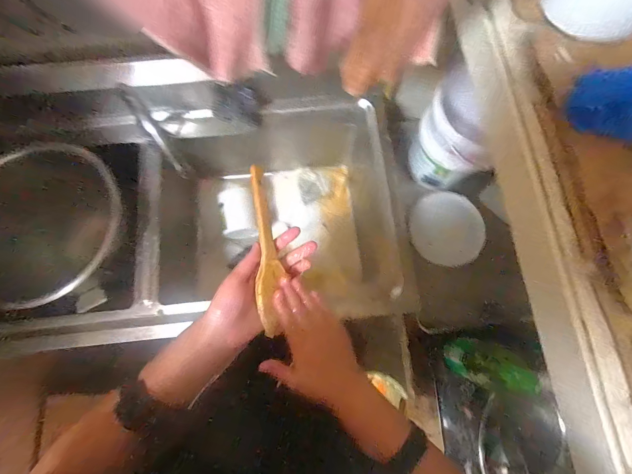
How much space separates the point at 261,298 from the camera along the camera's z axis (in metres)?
0.344

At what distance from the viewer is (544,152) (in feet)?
0.994

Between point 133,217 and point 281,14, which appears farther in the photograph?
point 133,217

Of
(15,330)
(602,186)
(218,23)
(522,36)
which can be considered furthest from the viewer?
(15,330)

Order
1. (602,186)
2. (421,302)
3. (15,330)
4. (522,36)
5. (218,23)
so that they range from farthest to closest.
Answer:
1. (421,302)
2. (15,330)
3. (522,36)
4. (602,186)
5. (218,23)

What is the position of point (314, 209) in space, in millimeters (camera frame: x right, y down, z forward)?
(-4, -85, 902)

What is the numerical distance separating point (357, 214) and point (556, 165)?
59.2 cm

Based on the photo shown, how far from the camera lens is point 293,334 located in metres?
0.356

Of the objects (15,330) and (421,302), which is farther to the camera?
(421,302)

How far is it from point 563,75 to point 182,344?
1.712ft

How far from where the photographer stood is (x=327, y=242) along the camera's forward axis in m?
0.878

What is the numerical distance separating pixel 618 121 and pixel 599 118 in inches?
0.61

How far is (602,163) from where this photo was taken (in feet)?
0.961

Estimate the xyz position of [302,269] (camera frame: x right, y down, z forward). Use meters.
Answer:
(-0.017, 0.042, 0.376)

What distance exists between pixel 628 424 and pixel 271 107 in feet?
2.668

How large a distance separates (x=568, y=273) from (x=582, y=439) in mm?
155

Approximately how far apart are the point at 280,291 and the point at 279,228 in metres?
0.564

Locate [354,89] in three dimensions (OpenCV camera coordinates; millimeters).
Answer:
(40, -153, 297)

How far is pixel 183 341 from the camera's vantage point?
13.19 inches

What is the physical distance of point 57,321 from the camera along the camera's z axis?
610 mm

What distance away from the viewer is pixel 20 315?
0.562m

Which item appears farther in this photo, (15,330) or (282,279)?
(15,330)

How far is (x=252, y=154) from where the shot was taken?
910 mm
